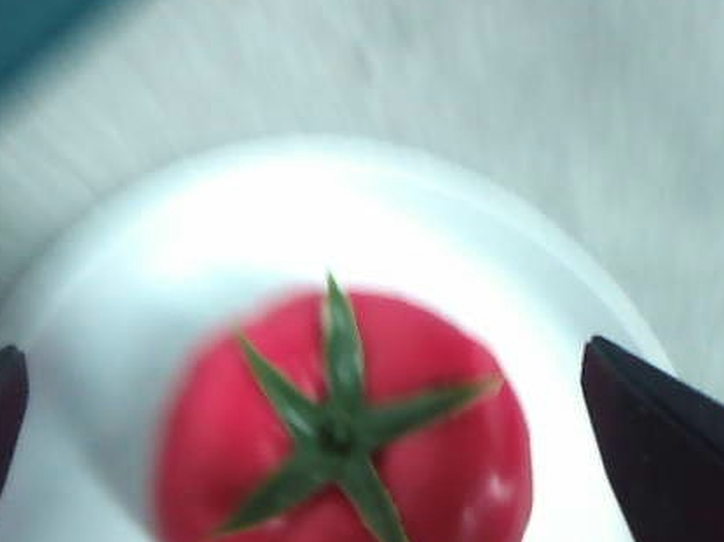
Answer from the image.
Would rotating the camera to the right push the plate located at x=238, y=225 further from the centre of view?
yes

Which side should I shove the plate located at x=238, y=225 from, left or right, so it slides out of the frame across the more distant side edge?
left

